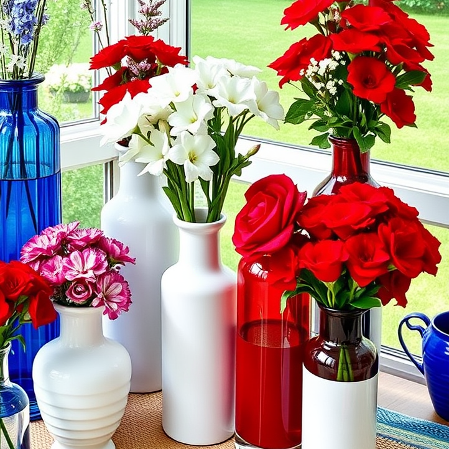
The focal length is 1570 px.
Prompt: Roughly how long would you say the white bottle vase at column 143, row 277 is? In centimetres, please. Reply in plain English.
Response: I make the white bottle vase at column 143, row 277 about 21 centimetres.

